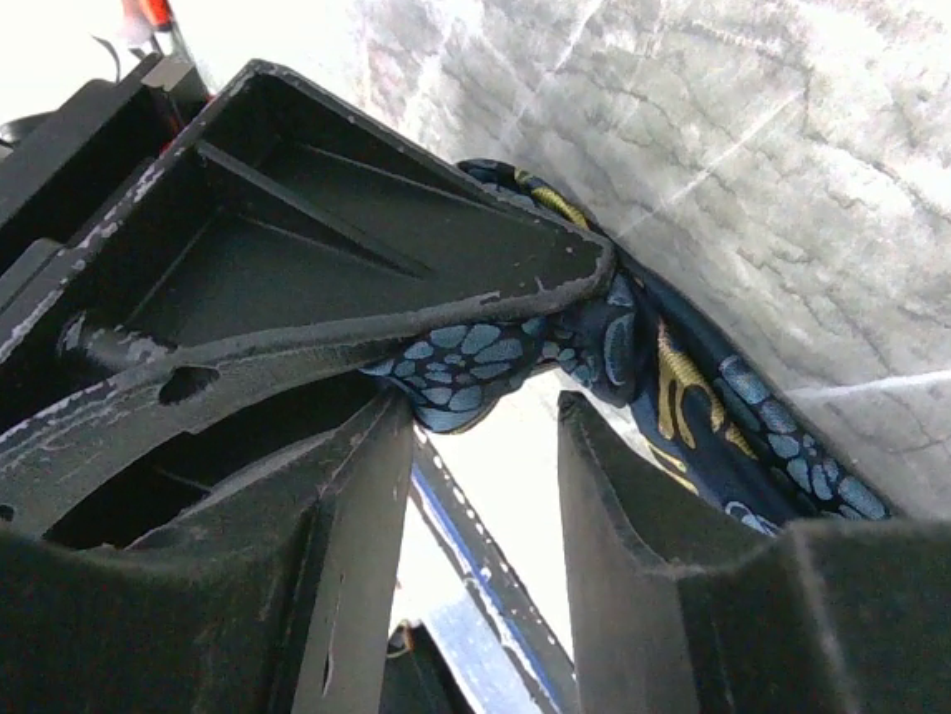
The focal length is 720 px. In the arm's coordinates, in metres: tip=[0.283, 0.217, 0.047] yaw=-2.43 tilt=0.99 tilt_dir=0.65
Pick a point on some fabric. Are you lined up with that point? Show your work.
Fabric: pixel (631, 341)
Spot straight below the gripper: (620, 329)
Error right in the image ~ 0.012 m
Error up in the image ~ 0.014 m
Image right, in the arm's axes = (cos(yaw), sin(yaw)) = (cos(-2.43), sin(-2.43)) = (-0.757, -0.653)
Image up, in the arm's axes = (-sin(yaw), cos(yaw)) = (0.653, -0.757)
Move = error right * image right + error up * image up = 0.012 * (-0.757, -0.653) + 0.014 * (0.653, -0.757) = (0.000, -0.018) m
Target = tip + move = (0.283, 0.217) + (0.000, -0.018) = (0.283, 0.199) m
Length of the move = sqrt(0.000**2 + (-0.018)**2) = 0.018 m
Lined up (within 0.02 m)? 0.018 < 0.02, so yes
